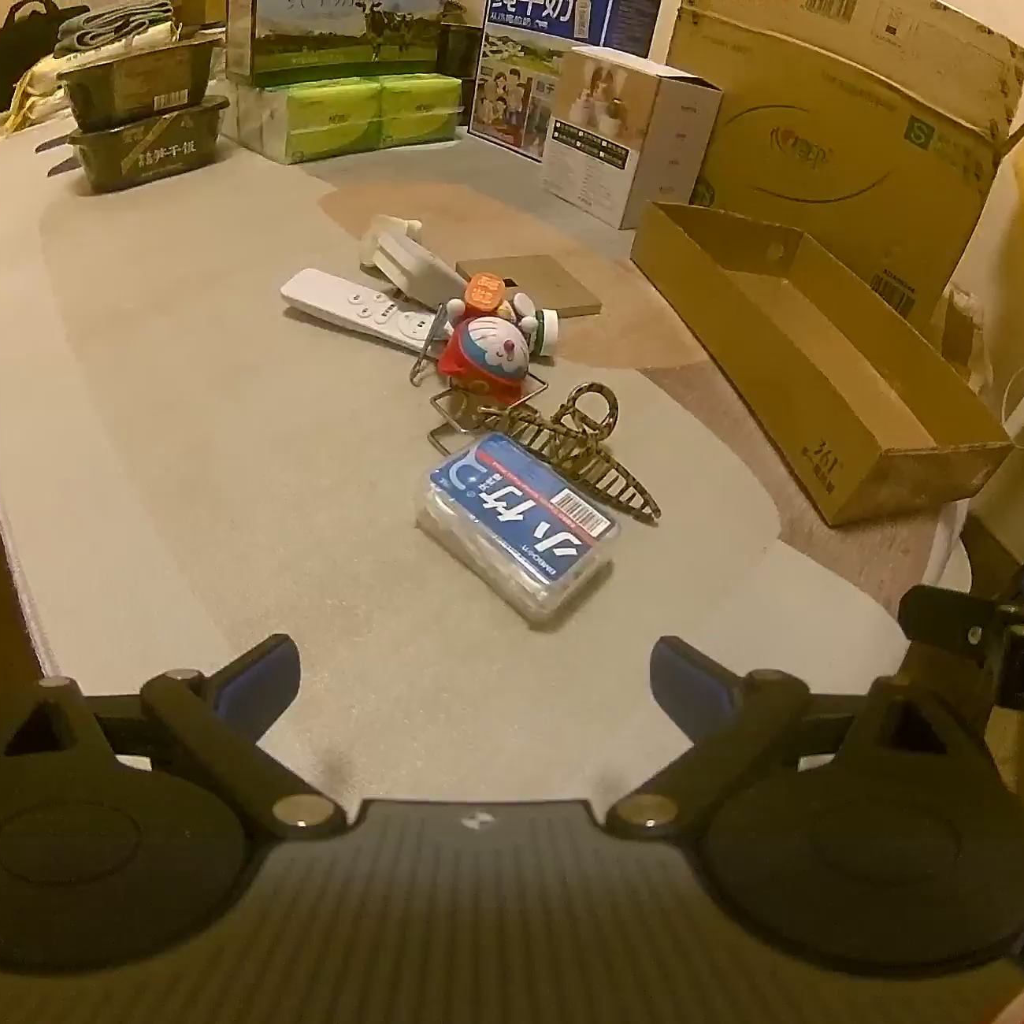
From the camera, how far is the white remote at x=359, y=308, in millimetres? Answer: 372
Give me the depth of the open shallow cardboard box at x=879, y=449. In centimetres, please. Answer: 27
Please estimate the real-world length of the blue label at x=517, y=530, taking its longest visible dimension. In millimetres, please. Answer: 74
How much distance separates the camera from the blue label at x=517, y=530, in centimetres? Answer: 25
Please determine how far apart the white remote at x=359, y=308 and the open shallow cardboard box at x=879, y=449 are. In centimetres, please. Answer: 33
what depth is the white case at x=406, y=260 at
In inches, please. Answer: 14
